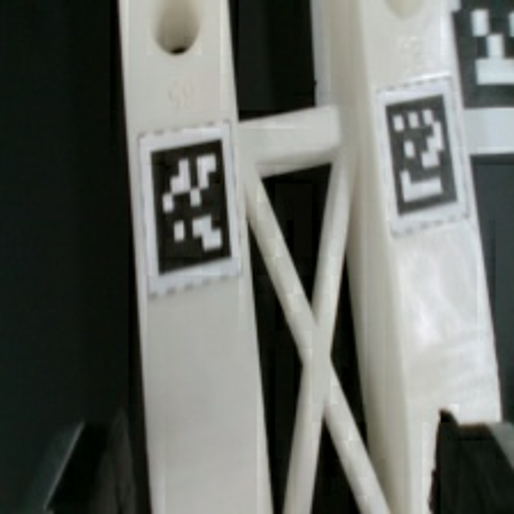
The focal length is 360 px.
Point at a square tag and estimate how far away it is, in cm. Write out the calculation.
Position in the image: (191, 230)
Opposite edges: (146, 212), (235, 206)
Apparent size = √((235 - 146)² + (212 - 206)²) = 89 px
True size ≈ 2.3 cm
Depth = focal length × true size / apparent size = 360 × 2.3 / 89 = 9.3 cm
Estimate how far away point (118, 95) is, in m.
0.131
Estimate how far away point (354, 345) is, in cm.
12.7
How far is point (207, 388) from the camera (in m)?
0.091
